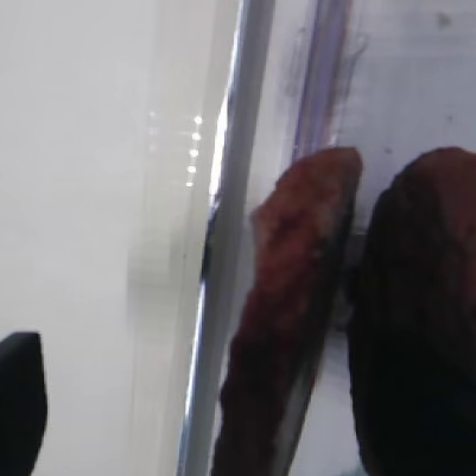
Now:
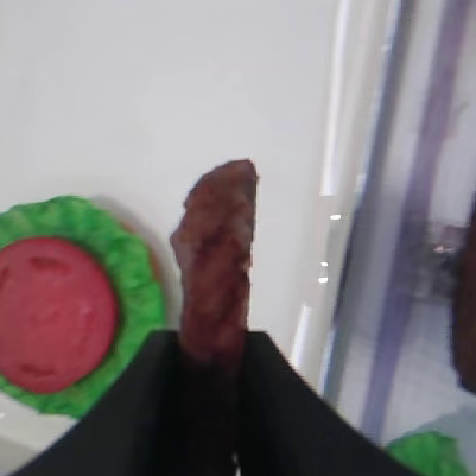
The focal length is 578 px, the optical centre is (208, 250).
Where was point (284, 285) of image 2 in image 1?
[122, 334]
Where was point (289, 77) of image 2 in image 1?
[85, 22]
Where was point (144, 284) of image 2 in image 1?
out of view
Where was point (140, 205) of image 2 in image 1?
out of view
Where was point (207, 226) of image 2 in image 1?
moved
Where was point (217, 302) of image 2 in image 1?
moved
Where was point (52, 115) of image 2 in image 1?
out of view
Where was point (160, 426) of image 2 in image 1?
on the gripper
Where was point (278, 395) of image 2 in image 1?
on the gripper
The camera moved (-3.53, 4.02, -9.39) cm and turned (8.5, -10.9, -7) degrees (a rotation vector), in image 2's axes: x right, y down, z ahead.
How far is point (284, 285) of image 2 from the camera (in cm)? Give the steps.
Same point in image 1: (122, 334)
Lens distortion: small
Without the rotation = (122, 334) rotated by (-8.5, 10.9, 7) degrees = (216, 418)
Shift in y = 418 - 285 = 133 px
Pixels from centre = 418 - 250 = 168 px
Depth = (focal length × move down - pixels from centre × move ahead) / shift = (578 × 4.02 - 168 × (-9.39)) / 133 = (2323.56 - (-1577.52)) / 133 = 3901.08 / 133 = 29.3 cm
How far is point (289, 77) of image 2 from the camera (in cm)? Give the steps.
Same point in image 1: (85, 22)
Lens distortion: small
Without the rotation = (85, 22) rotated by (-8.5, 10.9, 7) degrees = (221, 113)
Shift in x = 221 - 289 = -68 px
Pixels from centre = 221 - 208 = 13 px
Depth = (focal length × move right - pixels from centre × move ahead) / shift = (578 × (-3.53) - 13 × (-9.39)) / (-68) = (-2040.34 - (-122.07)) / (-68) = -1918.27 / (-68) = 28.2 cm
